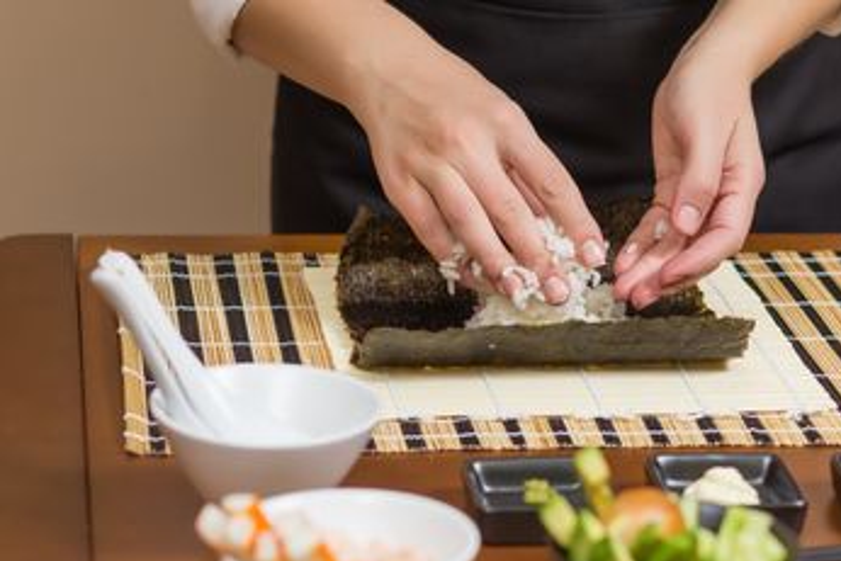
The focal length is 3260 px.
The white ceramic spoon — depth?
4.6 feet

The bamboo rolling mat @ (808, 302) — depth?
5.8 feet

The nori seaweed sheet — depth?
5.5 feet

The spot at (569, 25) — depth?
6.5 feet

